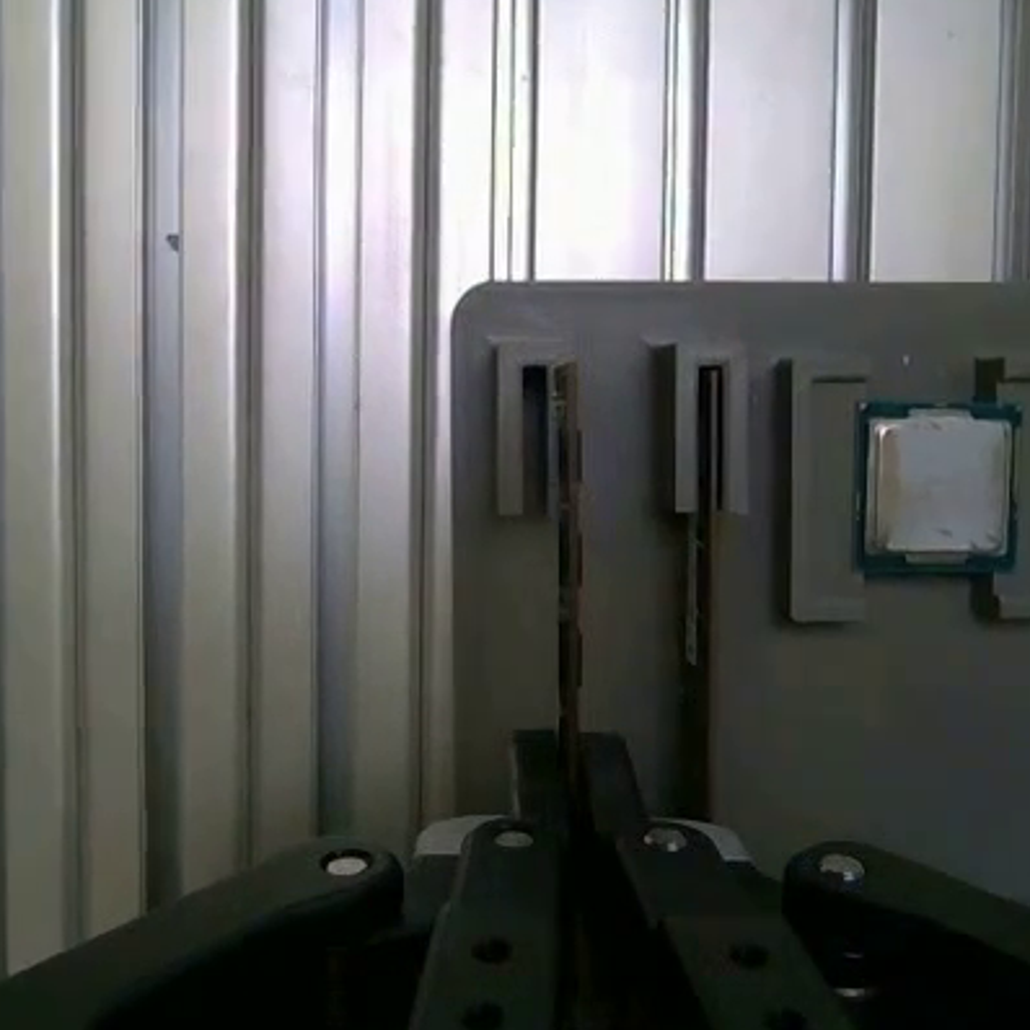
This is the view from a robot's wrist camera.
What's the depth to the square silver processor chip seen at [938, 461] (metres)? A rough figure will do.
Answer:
I'd say 0.22 metres.
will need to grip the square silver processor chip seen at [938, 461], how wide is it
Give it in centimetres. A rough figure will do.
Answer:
3 centimetres, roughly.
